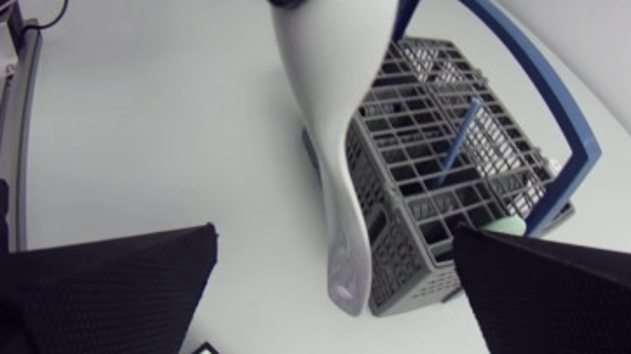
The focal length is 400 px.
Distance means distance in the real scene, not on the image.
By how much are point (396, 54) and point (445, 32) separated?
1.096 ft

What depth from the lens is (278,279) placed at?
0.326 metres

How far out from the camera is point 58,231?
0.307 m

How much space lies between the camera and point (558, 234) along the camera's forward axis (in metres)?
0.400

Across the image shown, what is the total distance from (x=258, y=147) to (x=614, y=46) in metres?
0.651

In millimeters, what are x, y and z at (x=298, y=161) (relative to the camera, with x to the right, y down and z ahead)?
(-17, -16, 401)

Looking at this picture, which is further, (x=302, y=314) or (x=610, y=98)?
(x=610, y=98)

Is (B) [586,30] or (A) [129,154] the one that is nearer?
(A) [129,154]

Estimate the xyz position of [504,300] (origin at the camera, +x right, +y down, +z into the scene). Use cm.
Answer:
(4.0, 2.8, 7.6)

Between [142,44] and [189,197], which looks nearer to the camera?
[189,197]

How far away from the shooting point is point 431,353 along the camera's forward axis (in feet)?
1.000

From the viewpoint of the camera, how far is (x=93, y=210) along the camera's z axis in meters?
0.327

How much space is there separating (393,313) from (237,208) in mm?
165

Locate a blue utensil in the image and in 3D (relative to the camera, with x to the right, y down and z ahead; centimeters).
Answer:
(454,152), at (9.5, -1.6, 26.1)

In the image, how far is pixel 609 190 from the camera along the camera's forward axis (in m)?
0.457

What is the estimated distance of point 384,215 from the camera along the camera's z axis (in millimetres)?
269

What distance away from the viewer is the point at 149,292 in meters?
0.073

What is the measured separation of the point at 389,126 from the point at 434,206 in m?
0.073
